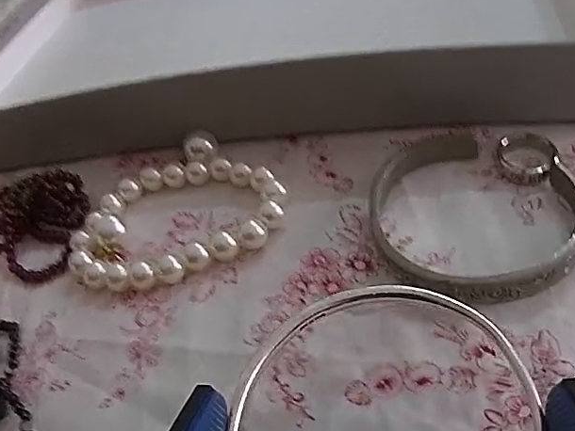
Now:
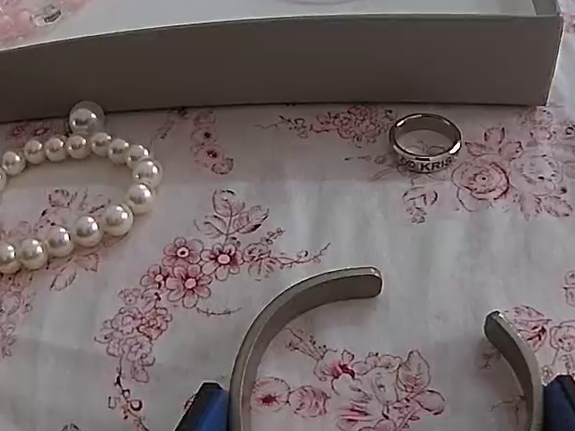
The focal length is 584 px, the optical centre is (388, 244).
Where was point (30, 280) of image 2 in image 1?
[168, 295]
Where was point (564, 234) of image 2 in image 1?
out of view
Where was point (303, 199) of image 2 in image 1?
[426, 210]
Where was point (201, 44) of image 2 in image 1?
[316, 75]
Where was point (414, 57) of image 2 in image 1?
[508, 81]
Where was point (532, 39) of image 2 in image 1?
out of view
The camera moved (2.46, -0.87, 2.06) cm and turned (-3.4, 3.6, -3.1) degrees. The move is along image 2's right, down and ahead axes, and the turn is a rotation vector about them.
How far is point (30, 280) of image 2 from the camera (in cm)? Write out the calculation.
Same point in image 1: (168, 295)
Lens distortion: too large to triangulate
Depth ≈ 14.6 cm
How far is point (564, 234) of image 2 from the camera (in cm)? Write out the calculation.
Same point in image 1: out of view, so can't triangulate
Depth ≈ 15.2 cm
